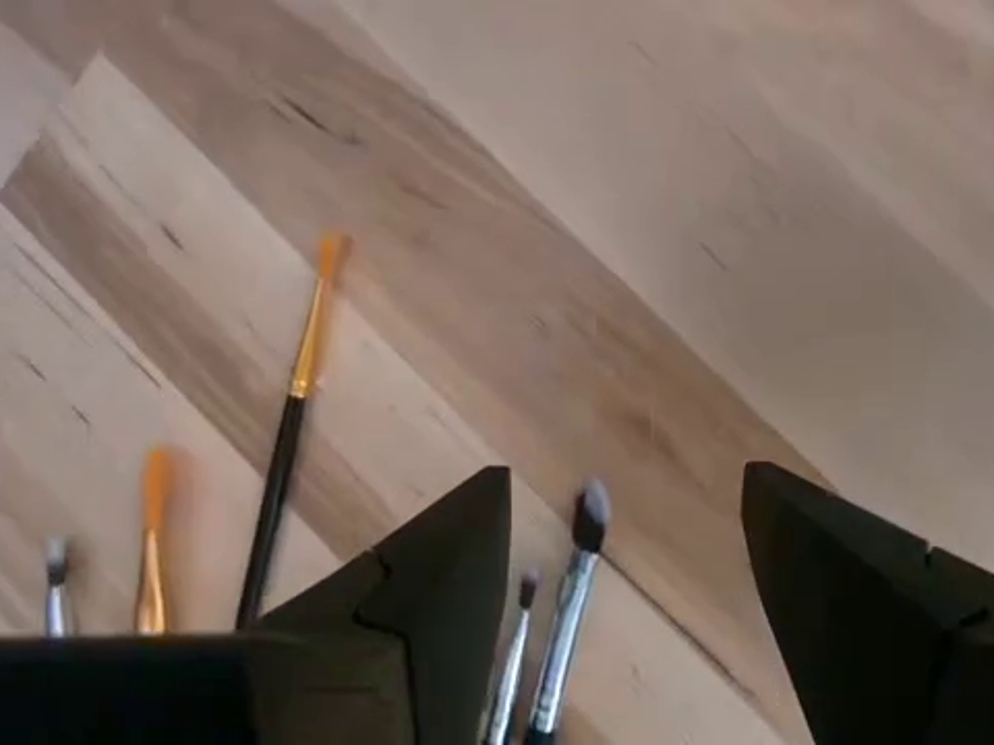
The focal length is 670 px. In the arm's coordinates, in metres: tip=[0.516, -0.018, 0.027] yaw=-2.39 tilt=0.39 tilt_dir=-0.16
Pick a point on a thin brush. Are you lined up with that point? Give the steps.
Thin brush: at (508, 686)
Spot straight below the gripper: (657, 457)
Offset right in the picture ≈ -0.032 m
Offset up in the picture ≈ -0.050 m
Picture right, in the arm's axes = (cos(yaw), sin(yaw)) = (cos(-2.39), sin(-2.39)) = (-0.731, -0.683)
Picture up, in the arm's axes = (-sin(yaw), cos(yaw)) = (0.683, -0.731)
Move = offset right × picture right + offset up × picture up = -0.032 × (-0.731, -0.683) + (-0.050) × (0.683, -0.731) = (-0.011, 0.058) m
Target = tip + move = (0.516, -0.018) + (-0.011, 0.058) = (0.505, 0.040) m
Length of the move = √((-0.011)² + 0.058²) = 0.059 m
Lined up (within 0.02 m)? 0.059 ≥ 0.02, so no
